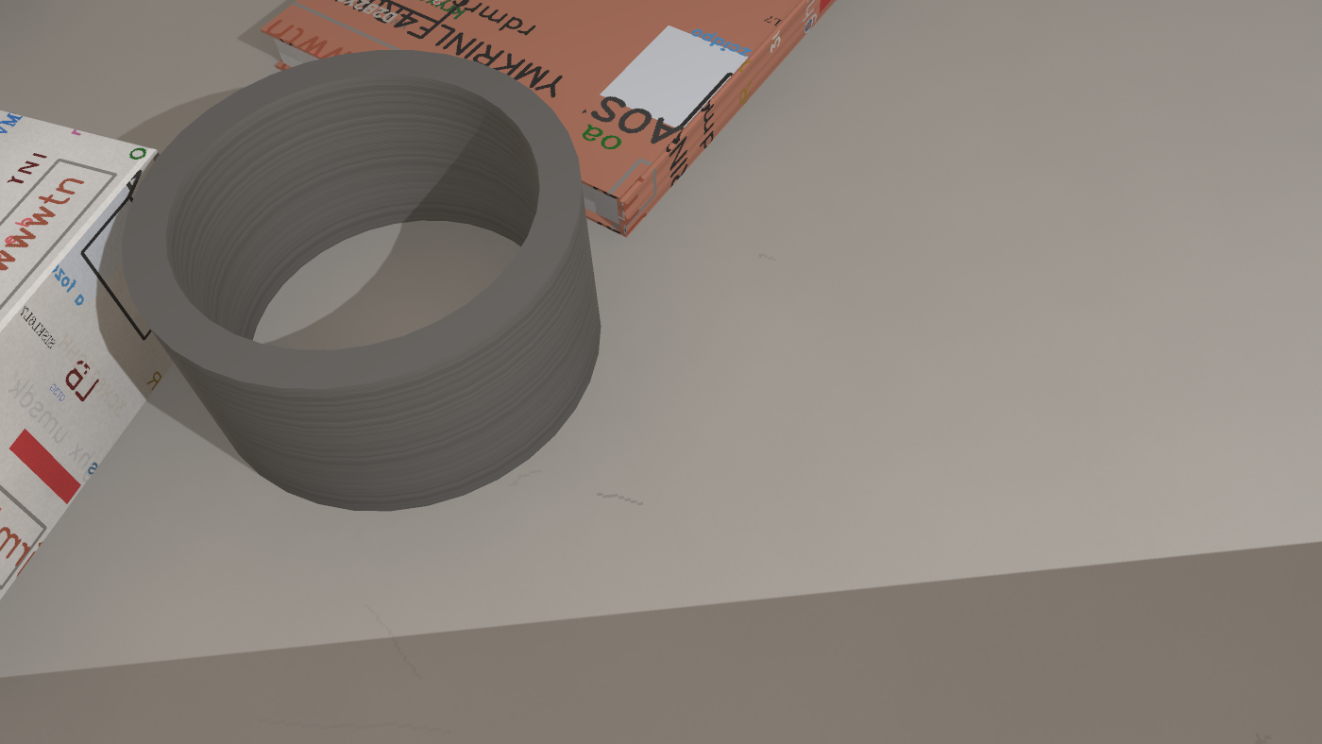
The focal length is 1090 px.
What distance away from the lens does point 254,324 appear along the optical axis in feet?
0.87

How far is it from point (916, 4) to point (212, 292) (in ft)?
0.71

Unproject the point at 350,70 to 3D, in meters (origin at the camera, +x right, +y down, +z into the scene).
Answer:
(-0.070, -0.068, 0.246)

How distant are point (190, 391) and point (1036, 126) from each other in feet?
0.75

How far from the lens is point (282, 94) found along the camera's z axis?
24.2 cm

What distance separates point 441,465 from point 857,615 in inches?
3.56

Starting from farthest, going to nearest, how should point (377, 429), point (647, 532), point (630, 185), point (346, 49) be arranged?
1. point (346, 49)
2. point (630, 185)
3. point (647, 532)
4. point (377, 429)

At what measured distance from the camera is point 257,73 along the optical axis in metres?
0.32

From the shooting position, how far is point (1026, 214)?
0.913 ft

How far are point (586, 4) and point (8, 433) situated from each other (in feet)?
0.61

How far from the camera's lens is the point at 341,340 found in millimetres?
263

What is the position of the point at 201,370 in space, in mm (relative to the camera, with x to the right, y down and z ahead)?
(-85, 0, 203)

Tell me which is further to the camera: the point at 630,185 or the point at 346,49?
the point at 346,49

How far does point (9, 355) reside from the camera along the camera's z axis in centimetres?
21.3

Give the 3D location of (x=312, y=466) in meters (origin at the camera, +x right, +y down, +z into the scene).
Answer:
(-0.071, 0.019, 0.223)

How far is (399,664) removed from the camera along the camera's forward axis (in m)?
0.22

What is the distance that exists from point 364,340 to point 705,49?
0.12 meters

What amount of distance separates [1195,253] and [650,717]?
0.574ft

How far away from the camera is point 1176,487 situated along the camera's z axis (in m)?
0.23

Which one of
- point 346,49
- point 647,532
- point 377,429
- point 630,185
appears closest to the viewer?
point 377,429

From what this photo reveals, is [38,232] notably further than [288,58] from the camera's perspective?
No

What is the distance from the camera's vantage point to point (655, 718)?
0.21 metres

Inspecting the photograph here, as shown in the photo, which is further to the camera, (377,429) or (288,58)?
(288,58)
